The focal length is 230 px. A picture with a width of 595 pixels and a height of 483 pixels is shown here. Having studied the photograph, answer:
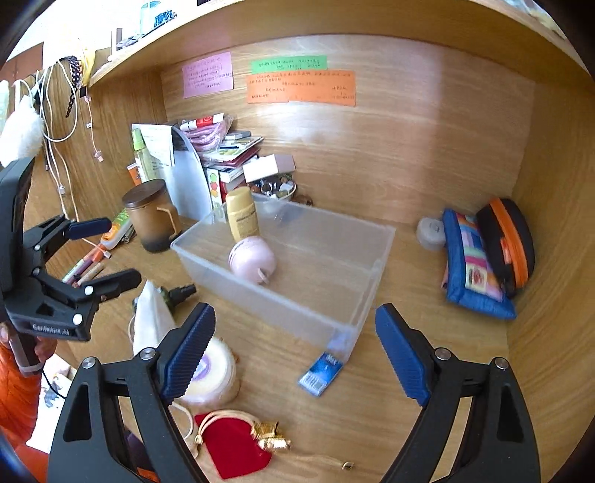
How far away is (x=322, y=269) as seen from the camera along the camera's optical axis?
0.34 meters

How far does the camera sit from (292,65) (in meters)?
0.31

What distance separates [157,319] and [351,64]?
431mm

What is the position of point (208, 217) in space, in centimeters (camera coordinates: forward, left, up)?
(32.8, 12.9, 4.5)

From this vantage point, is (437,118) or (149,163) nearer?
(437,118)

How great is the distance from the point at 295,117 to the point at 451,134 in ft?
0.91

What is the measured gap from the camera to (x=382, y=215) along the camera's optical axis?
425mm

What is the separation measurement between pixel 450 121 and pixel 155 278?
0.55 metres

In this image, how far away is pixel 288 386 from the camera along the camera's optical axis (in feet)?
0.69

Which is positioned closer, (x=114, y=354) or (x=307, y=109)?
(x=114, y=354)

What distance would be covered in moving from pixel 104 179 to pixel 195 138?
0.24 metres

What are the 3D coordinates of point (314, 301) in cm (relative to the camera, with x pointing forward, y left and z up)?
(29.6, -2.7, -7.2)

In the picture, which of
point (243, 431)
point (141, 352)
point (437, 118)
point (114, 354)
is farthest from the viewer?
point (437, 118)

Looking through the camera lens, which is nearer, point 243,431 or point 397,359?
point 397,359

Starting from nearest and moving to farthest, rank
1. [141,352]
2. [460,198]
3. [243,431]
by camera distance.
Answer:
[141,352] → [243,431] → [460,198]

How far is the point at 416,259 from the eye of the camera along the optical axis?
344mm

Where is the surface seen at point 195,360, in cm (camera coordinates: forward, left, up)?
(7.9, 4.0, -4.6)

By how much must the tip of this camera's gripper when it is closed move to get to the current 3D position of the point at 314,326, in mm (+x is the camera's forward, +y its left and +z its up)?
(80, -18, -39)

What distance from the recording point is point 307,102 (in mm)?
348

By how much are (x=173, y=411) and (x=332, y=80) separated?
51.5 centimetres

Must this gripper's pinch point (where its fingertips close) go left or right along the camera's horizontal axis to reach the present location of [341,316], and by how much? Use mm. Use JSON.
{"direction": "right", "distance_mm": 59}

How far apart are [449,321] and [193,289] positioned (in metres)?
0.36

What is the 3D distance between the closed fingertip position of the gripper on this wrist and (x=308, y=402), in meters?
0.14

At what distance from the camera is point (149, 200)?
317 mm

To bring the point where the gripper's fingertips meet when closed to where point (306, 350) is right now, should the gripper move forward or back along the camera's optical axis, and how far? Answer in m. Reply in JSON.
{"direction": "forward", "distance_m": 0.115}

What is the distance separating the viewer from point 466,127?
0.834ft

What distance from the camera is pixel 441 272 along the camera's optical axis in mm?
318
